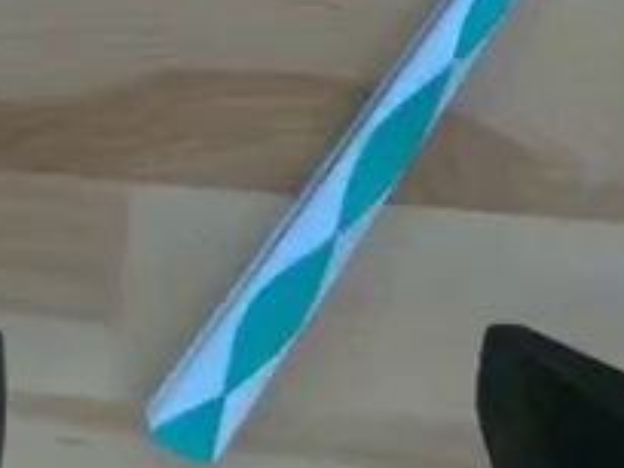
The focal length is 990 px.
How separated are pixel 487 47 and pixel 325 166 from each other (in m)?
0.034

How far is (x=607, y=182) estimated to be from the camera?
19.1 cm

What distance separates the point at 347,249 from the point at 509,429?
7.6 centimetres

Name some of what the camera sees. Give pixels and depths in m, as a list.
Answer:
- teal-and-white stick [408,111]: 0.172 m

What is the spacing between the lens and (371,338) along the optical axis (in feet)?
0.642

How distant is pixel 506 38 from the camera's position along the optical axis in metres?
0.177

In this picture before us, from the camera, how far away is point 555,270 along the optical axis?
19.6 cm

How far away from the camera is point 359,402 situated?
20.1cm

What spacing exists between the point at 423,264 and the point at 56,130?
7.2 centimetres

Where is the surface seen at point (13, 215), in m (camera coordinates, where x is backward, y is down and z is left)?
(-0.175, -0.003, 0.054)

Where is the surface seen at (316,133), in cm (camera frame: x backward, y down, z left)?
(-17.8, -1.8, 0.0)

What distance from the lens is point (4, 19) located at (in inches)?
6.36

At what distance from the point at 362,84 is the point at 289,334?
0.046 m

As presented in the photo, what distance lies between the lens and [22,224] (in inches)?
6.90

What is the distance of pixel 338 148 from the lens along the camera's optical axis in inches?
7.03
